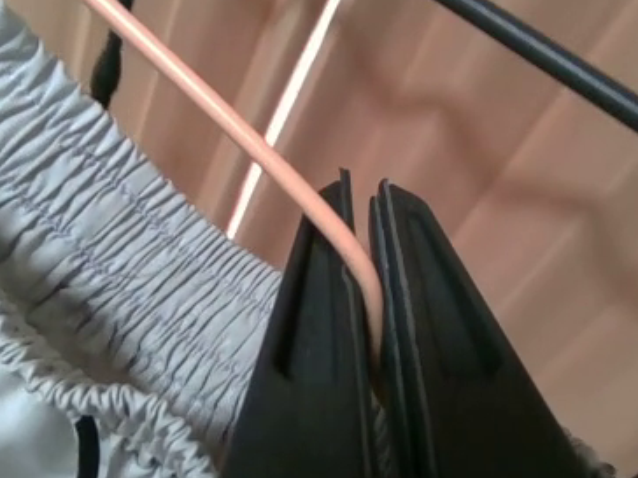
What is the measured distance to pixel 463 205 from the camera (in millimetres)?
663

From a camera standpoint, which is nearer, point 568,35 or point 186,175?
point 568,35

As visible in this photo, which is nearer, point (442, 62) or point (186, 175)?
point (442, 62)

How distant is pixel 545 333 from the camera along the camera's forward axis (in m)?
0.67

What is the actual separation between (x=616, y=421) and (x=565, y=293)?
164 mm

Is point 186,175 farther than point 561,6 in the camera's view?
Yes

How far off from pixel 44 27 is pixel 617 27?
2.661ft

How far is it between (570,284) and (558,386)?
13.7 centimetres

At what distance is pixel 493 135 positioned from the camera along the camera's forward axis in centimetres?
60.7

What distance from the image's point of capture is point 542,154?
58.7 cm

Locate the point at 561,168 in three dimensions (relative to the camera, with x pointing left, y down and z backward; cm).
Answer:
(-24.9, -7.2, -58.3)

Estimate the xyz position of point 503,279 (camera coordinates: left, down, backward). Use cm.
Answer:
(-21.6, 4.7, -66.9)

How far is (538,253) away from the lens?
24.93 inches

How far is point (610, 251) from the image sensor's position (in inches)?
23.24

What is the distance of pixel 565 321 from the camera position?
0.65 metres

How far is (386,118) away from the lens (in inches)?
26.58

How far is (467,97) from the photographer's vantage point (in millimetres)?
607

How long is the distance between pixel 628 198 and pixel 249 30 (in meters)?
0.47

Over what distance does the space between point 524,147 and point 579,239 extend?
0.11m

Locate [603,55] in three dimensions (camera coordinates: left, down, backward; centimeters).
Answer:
(-26.3, -17.0, -52.1)

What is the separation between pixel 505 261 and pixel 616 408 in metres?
0.21
